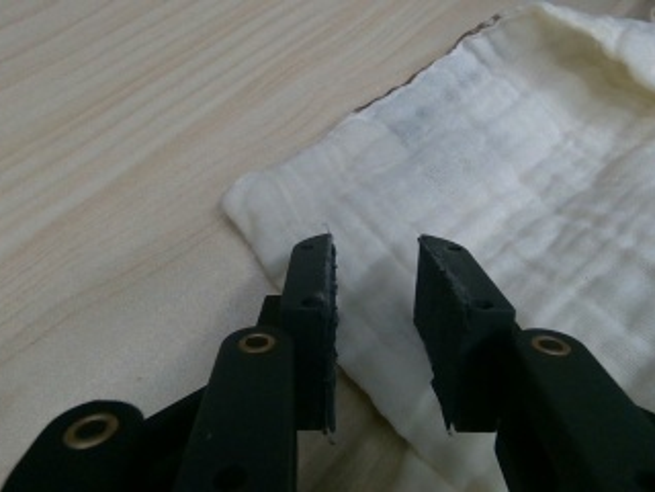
[INFO] estimated depth of pixel (457, 464) (centimeters): 8.3
[INFO] pixel (467, 208) z-depth (centimeters): 12.8
[INFO] distance from pixel (457, 464) to pixel (467, 208) (centimeters): 7.1
